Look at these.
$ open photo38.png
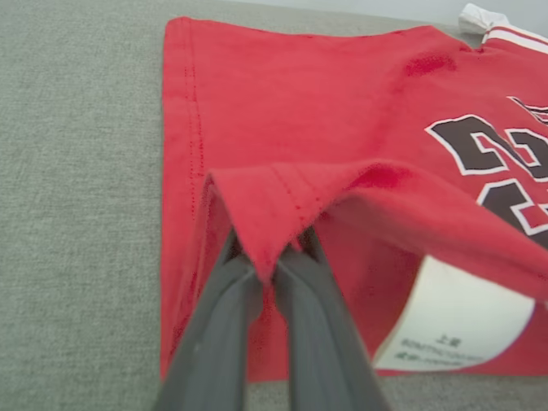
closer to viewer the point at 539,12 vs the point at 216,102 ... the point at 216,102
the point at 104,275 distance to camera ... 143 mm
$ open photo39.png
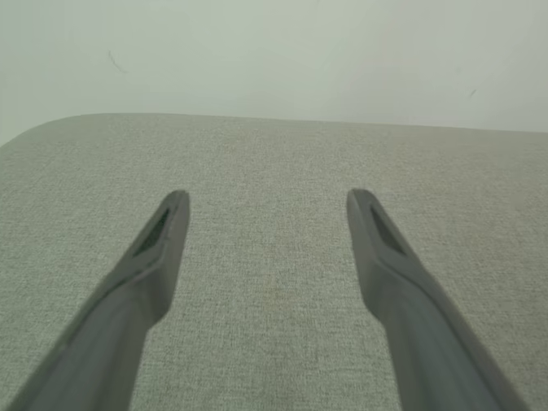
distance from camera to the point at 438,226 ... 286 mm
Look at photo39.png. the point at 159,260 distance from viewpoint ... 84 mm
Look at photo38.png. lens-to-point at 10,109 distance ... 184 mm
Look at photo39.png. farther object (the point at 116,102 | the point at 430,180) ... the point at 116,102
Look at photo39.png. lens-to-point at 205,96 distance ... 615 mm
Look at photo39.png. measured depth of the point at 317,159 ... 366 mm
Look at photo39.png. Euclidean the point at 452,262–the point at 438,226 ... 34 mm
